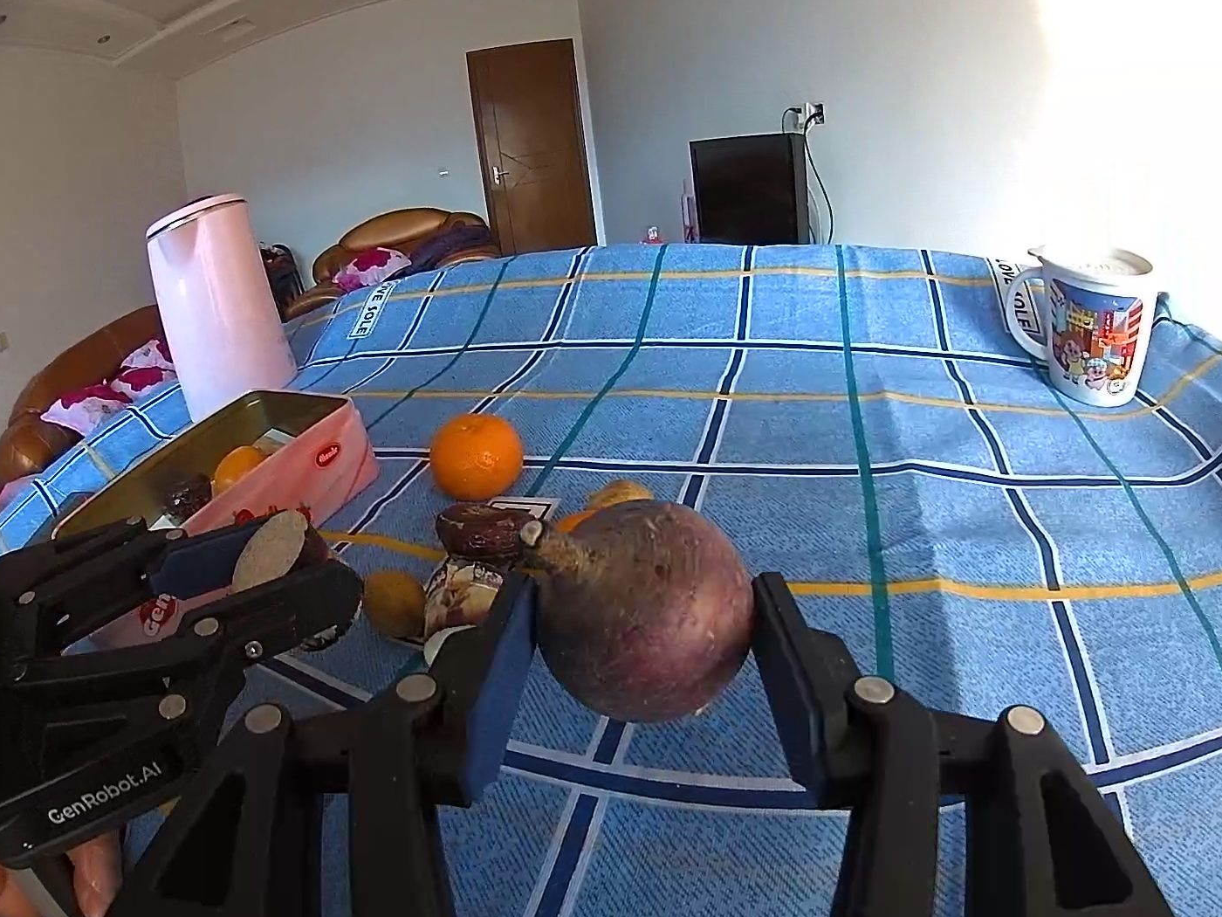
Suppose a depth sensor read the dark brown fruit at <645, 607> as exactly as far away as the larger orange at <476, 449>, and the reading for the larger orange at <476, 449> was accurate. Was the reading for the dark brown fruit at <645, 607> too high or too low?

Too high

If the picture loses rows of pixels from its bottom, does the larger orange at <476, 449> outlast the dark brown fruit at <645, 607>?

Yes

